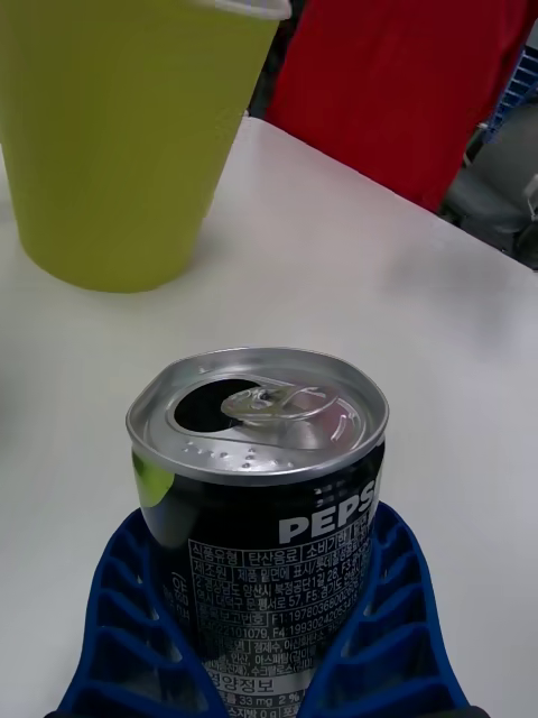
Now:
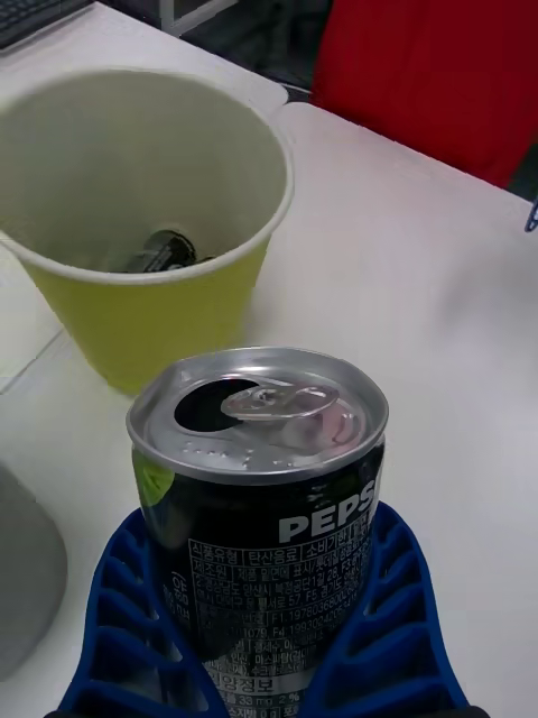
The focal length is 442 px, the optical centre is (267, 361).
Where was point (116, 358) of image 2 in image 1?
[68, 174]
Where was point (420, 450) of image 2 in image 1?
[381, 380]
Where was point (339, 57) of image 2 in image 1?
[298, 82]
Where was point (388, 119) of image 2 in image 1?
[337, 142]
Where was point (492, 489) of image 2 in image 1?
[454, 424]
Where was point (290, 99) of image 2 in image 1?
[251, 115]
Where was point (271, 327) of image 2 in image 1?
[228, 256]
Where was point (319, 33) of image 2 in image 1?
hidden
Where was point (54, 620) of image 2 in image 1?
out of view
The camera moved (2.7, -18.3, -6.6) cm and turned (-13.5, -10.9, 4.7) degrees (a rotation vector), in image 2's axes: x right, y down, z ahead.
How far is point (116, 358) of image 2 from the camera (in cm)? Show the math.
In image 1: (68, 174)
Lens distortion: small
Corrected for the turn = (68, 174) rotated by (13.5, 10.9, -4.7) degrees = (124, 71)
Disparity in y = 71 - 358 = -287 px
Pixels from centre = 71 - 361 = -290 px
Depth = (focal length · move down - pixels from centre · move ahead) / disparity = (442 · (-18.3) - (-290) · (-6.6)) / (-287) = (-8088.6 - 1914) / (-287) = -10002.6 / (-287) = 34.9 cm
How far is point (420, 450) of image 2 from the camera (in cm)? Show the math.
In image 1: (381, 380)
Lens distortion: small
Corrected for the turn = (381, 380) rotated by (13.5, 10.9, -4.7) degrees = (477, 258)
Disparity in y = 258 - 450 = -192 px
Pixels from centre = 258 - 361 = -103 px
Depth = (focal length · move down - pixels from centre · move ahead) / disparity = (442 · (-18.3) - (-103) · (-6.6)) / (-192) = (-8088.6 - 679.8) / (-192) = -8768.4 / (-192) = 45.7 cm
